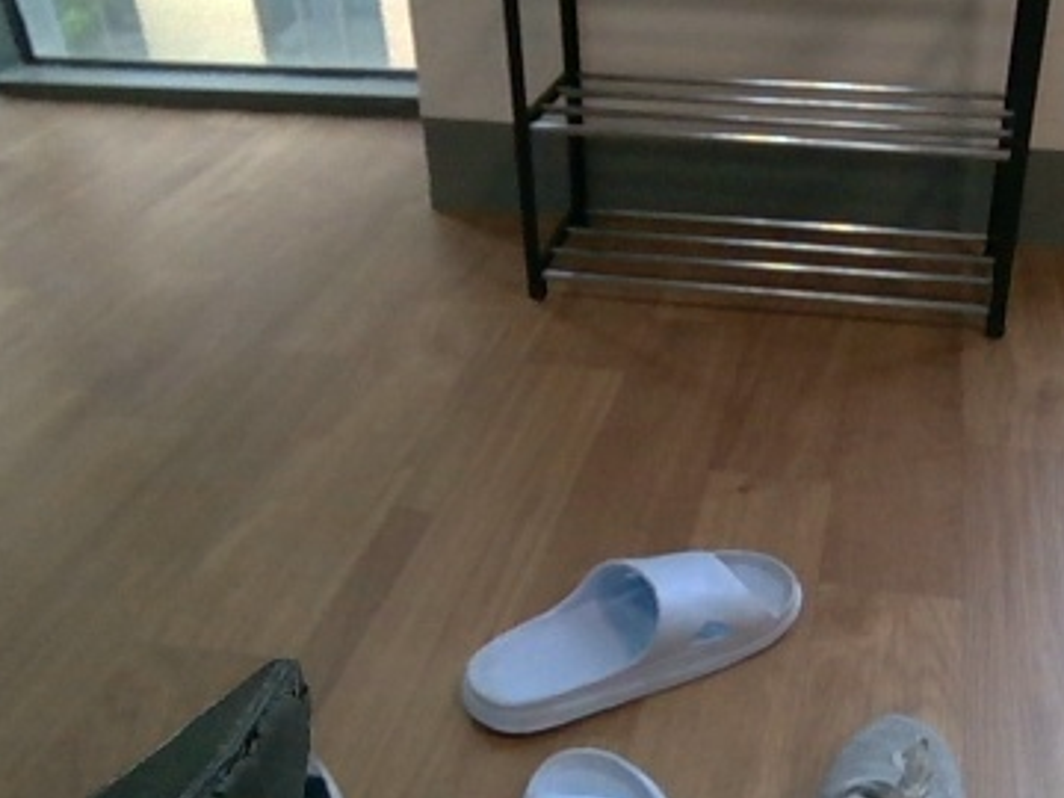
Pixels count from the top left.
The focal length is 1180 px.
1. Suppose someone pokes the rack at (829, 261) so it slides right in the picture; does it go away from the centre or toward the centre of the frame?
away from the centre
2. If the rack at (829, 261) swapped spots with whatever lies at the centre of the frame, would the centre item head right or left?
right
